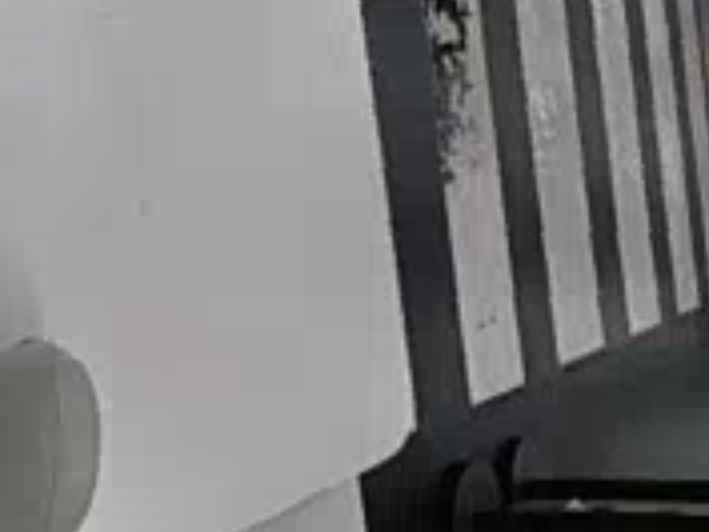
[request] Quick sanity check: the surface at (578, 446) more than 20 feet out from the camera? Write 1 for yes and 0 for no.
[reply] 0
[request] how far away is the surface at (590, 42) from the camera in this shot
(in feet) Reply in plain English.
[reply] About 12.5 feet.
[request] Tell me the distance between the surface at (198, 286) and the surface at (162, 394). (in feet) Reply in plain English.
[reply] ~0.2 feet
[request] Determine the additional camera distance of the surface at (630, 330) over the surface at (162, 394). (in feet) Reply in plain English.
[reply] The surface at (630, 330) is farther by 11.4 feet.
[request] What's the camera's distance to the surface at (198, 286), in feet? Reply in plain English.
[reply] About 1.3 feet.
